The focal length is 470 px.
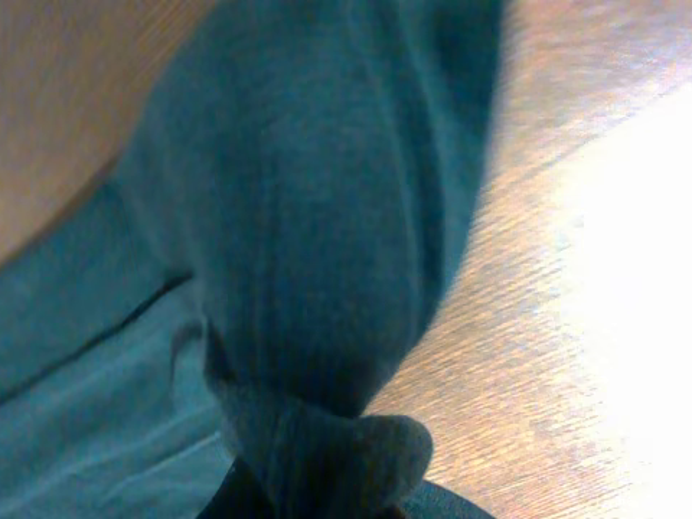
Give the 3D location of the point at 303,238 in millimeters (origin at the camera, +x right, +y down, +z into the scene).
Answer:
(-19, -9, 203)

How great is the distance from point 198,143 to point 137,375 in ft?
0.428

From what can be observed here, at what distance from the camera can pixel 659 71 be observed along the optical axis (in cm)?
17.0

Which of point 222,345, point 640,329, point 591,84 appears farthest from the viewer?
point 222,345

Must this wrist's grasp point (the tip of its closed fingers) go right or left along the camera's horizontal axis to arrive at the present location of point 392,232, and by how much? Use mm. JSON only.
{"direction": "right", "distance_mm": 28}

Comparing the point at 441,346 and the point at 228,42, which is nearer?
the point at 228,42

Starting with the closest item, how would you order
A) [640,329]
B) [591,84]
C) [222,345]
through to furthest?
[591,84] < [640,329] < [222,345]

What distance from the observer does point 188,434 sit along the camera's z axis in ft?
0.803

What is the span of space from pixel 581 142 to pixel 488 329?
0.083 m

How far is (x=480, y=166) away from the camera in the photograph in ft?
0.611

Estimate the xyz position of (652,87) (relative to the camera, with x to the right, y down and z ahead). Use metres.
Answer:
(0.106, -0.060, 0.171)

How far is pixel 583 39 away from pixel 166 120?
0.167 metres

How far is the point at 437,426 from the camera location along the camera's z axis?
0.227 m

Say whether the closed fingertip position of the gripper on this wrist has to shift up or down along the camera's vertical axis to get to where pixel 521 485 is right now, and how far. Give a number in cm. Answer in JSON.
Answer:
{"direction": "down", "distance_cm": 7.2}

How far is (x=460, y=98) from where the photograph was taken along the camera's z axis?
0.589 ft

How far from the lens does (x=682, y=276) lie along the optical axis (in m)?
0.188

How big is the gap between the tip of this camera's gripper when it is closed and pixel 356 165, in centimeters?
12.2

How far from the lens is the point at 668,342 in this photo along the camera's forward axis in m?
0.196

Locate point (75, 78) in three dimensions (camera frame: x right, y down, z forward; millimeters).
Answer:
(-129, -87, 211)

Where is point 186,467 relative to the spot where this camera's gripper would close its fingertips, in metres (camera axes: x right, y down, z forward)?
(-0.080, 0.081, 0.158)

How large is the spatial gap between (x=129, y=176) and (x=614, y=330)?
224 mm

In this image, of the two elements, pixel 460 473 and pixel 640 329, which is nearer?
pixel 640 329

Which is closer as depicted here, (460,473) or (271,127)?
(271,127)

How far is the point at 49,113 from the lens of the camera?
21.9cm

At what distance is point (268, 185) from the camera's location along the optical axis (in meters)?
0.200

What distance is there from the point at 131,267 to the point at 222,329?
59 millimetres

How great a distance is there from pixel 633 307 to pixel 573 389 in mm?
43
